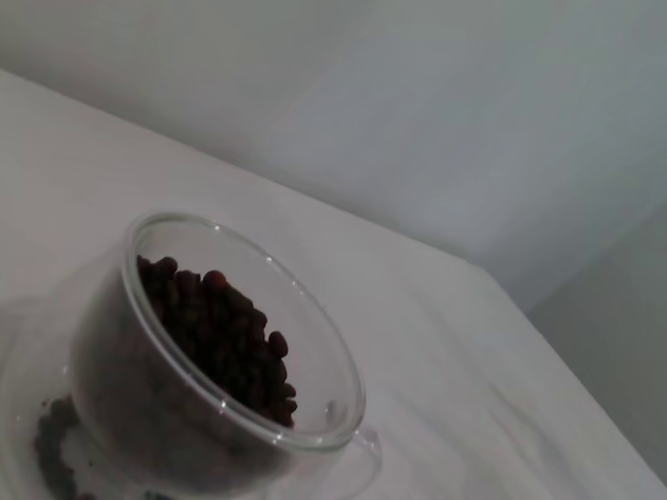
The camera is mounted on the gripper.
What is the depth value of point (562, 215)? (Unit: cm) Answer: Roughly 83.3 centimetres.
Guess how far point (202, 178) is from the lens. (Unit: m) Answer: About 0.434 metres from the camera.
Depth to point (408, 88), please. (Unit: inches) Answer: Looks like 20.9 inches.
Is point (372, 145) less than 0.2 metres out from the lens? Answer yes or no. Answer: no
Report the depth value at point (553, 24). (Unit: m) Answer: Roughly 0.557 metres.
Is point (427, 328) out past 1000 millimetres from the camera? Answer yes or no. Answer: no
